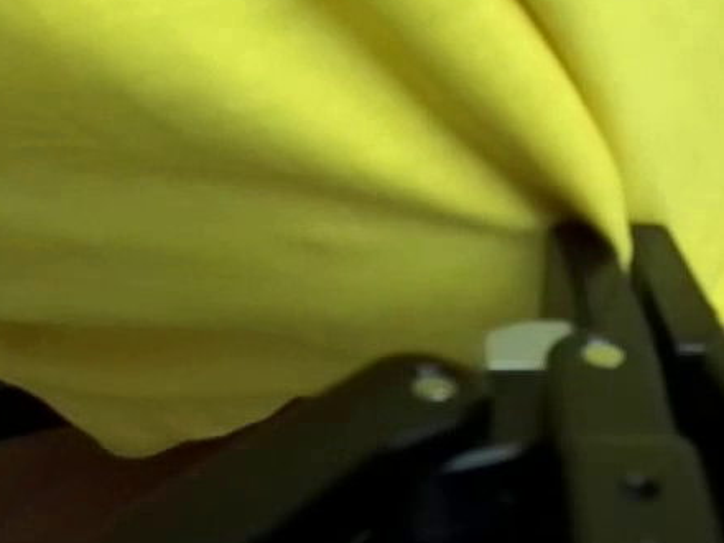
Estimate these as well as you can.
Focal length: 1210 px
- Find out if the spot at <571, 201> is farther than 300 millimeters from the camera
[A] Yes
[B] No
- B
- Find out if the spot at <249, 497> is farther than 50 millimeters from the camera
[A] Yes
[B] No
- A
- Find out if the spot at <135, 535> is farther than 130 millimeters from the camera
[A] Yes
[B] No
- B
- Find out if the spot at <499, 402> is farther than 60 millimeters from the camera
[A] No
[B] Yes
- B
- Find out if the spot at <657, 362> is farther than 60 millimeters from the camera
[A] Yes
[B] No
- A
- Find out if the spot at <510, 405> is farther than 240 millimeters from the camera
[A] No
[B] Yes
- A
- Measure how far the spot at <249, 497> and the spot at <571, 201> are from each other.
[A] 73 millimeters
[B] 161 millimeters
- A
